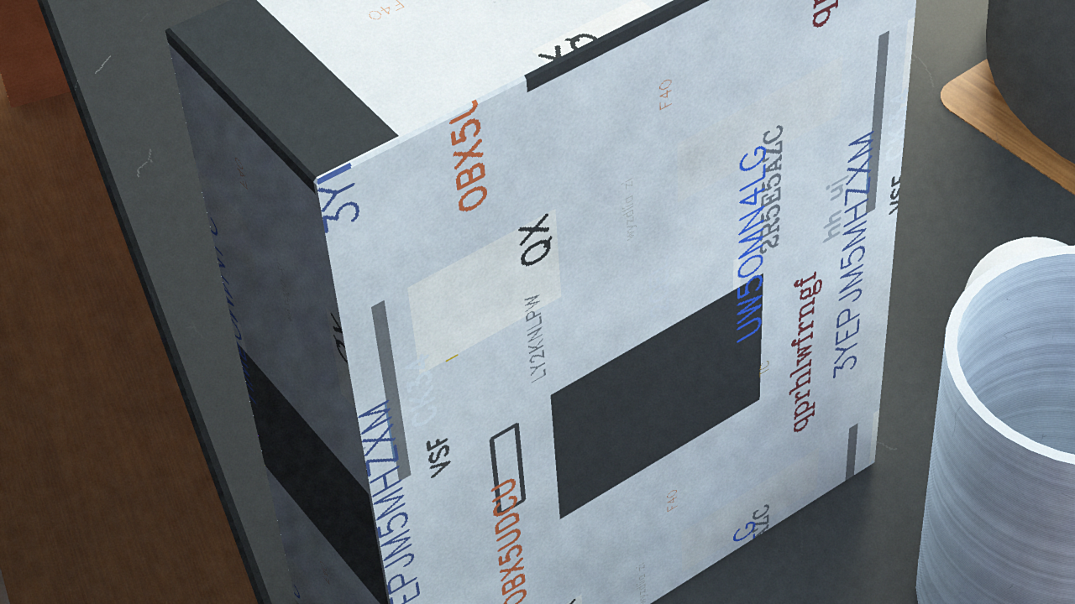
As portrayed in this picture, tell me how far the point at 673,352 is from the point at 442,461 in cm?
7.1

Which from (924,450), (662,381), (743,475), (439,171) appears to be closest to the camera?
(439,171)

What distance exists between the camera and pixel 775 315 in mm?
564

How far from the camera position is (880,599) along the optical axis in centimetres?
61.1

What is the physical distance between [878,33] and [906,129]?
235 millimetres

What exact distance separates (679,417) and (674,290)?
0.159 feet

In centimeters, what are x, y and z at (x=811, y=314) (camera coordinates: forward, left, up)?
(57.4, -7.3, -0.3)

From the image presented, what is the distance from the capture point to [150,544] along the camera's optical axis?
5.026 ft

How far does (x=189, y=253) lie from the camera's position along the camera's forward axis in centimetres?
72.5

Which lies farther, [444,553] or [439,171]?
[444,553]

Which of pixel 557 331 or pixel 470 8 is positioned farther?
pixel 557 331

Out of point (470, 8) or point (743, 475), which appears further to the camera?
point (743, 475)

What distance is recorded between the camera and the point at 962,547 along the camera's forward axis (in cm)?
56.1

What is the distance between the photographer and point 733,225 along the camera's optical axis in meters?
0.528

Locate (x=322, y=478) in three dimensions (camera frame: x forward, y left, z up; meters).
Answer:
(0.534, 0.053, -0.044)

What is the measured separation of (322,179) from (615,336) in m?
0.117

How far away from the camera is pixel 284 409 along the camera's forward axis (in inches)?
21.02

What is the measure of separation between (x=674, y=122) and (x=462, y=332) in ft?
0.224

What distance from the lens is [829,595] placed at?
0.613 m

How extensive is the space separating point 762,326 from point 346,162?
0.165 m

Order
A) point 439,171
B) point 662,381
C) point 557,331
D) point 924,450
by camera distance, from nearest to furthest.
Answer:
point 439,171 → point 557,331 → point 662,381 → point 924,450

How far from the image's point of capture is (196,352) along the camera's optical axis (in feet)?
2.273

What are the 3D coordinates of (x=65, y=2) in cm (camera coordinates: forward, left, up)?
(82.5, 18.1, 11.5)
